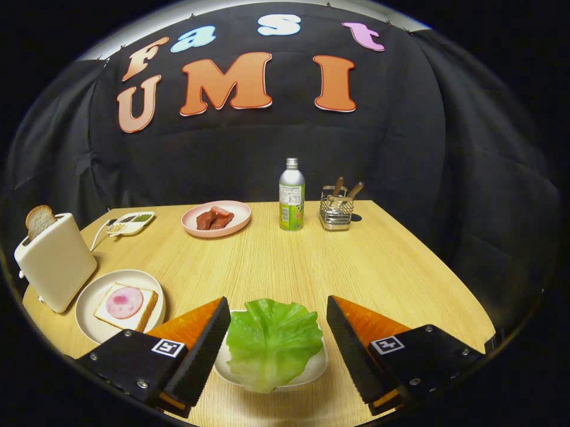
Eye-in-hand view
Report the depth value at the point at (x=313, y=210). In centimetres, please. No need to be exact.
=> Its depth is about 62 cm.
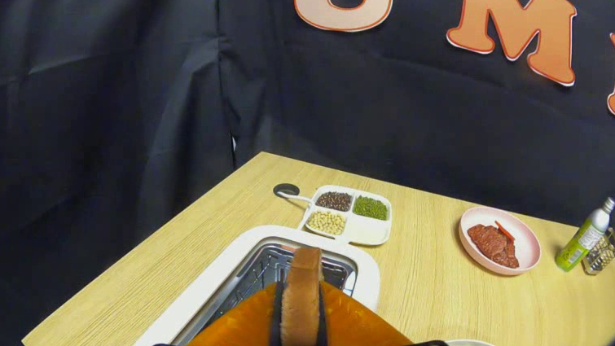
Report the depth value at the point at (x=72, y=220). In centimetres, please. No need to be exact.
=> Its depth is about 48 cm.
